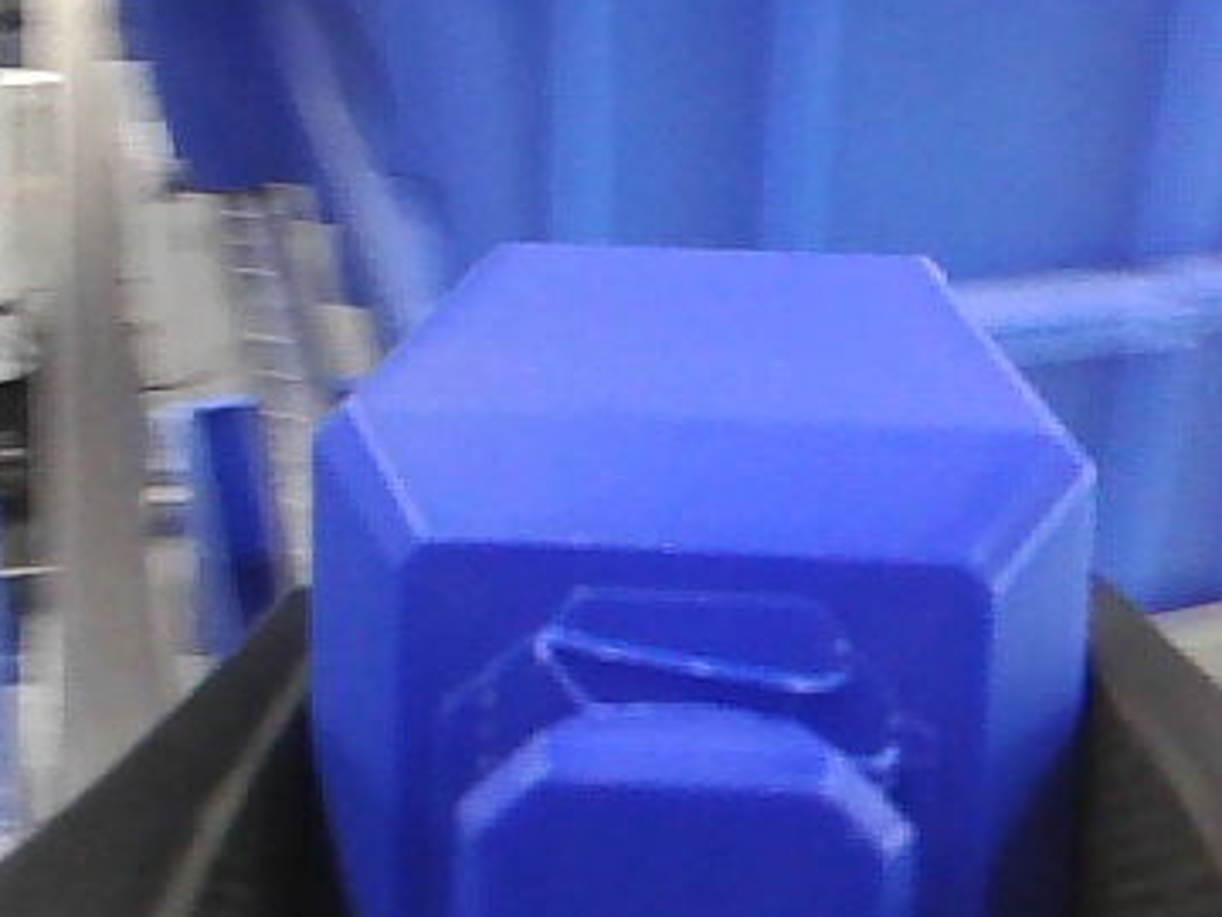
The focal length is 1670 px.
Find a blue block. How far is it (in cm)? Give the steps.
Pixel: (650, 483)
Edge pixels: (315, 663), (1082, 684)
Size in pixels = √((1082 − 315)² + (684 − 663)²) = 767 px
Actual size ≈ 4.4 cm
Depth = focal length × actual size ÷ size in pixels = 1670 × 4.4 ÷ 767 = 9.6 cm
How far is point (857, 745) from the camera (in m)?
0.09
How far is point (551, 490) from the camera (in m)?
0.09
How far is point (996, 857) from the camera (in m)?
0.09
